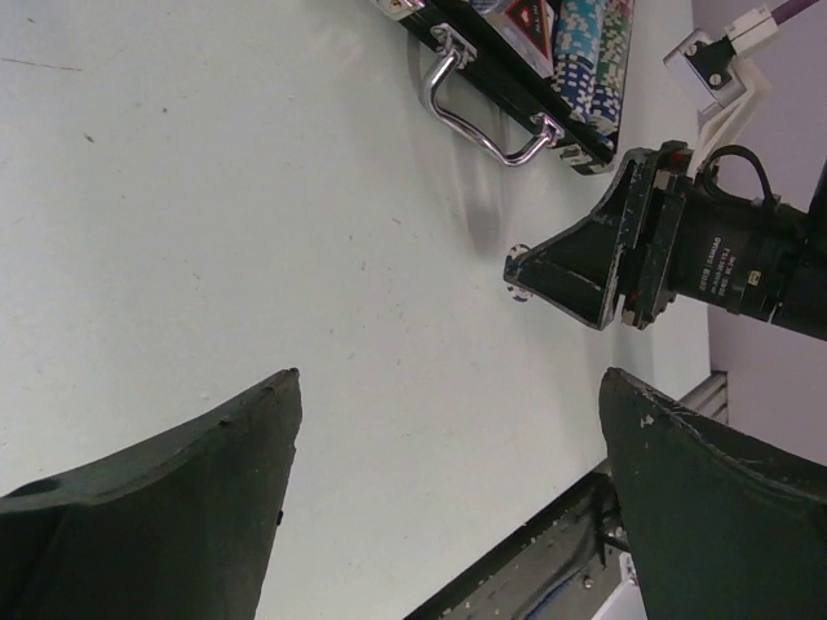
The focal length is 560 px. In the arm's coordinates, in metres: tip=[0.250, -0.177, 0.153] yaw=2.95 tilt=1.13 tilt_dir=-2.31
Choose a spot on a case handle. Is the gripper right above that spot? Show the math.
Case handle: pixel (455, 52)
Going straight down, the gripper lands at: (208, 357)
Offset right in the image ≈ 0.129 m
Offset up in the image ≈ 0.173 m
Image right, in the arm's axes = (cos(yaw), sin(yaw)) = (cos(2.95), sin(2.95)) = (-0.982, 0.190)
Image up, in the arm's axes = (-sin(yaw), cos(yaw)) = (-0.190, -0.982)
Move = offset right · image right + offset up · image up = 0.129 · (-0.982, 0.190) + 0.173 · (-0.190, -0.982) = (-0.160, -0.145) m
New position = tip + move = (0.250, -0.177) + (-0.160, -0.145) = (0.090, -0.322) m
Length of the move = √((-0.160)² + (-0.145)²) = 0.216 m
Lined up (within 0.02 m)? 0.216 ≥ 0.02, so no
